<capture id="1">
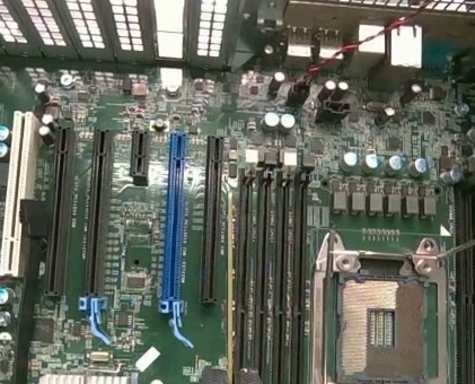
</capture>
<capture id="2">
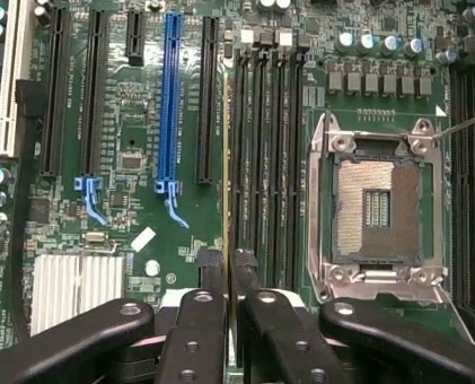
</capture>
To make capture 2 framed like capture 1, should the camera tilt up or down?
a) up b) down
a

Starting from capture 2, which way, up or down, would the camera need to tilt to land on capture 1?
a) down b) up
b

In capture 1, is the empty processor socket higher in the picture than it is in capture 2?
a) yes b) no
b

